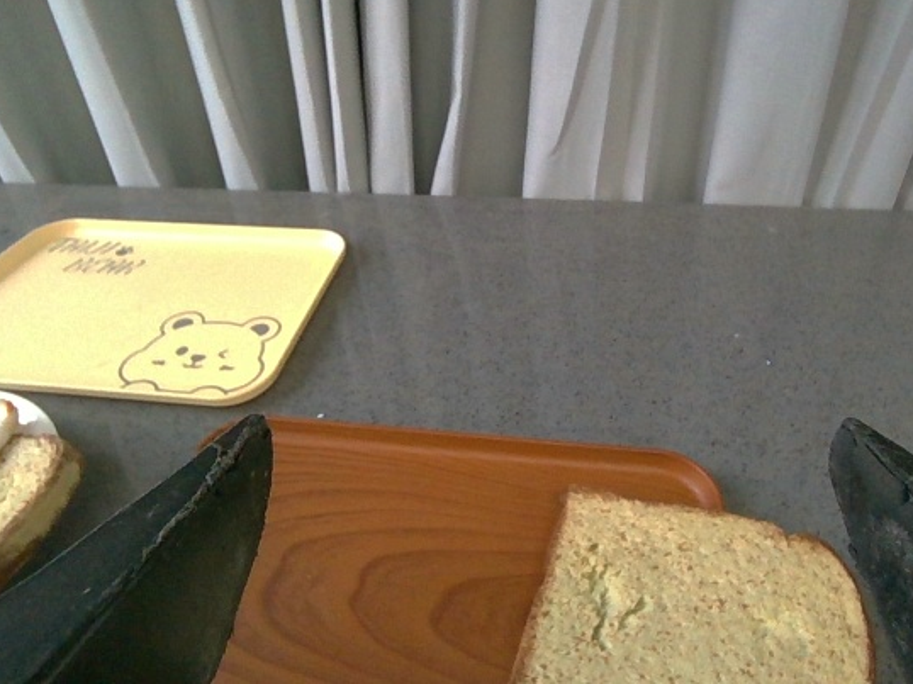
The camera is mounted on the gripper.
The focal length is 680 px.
1. Would a move to the left bring the gripper in line with the brown wooden tray near 394,549?
A. Yes B. No
A
2. Given the gripper's current pointing direction, how far ahead of the fingertips is the brown wooden tray near 394,549?
A. 12 inches B. 6 inches
B
3. What's the vertical misalignment between the gripper heading and the brown wooden tray near 394,549, seen in the wrist cam?
A. down 9 inches B. up 9 inches
A
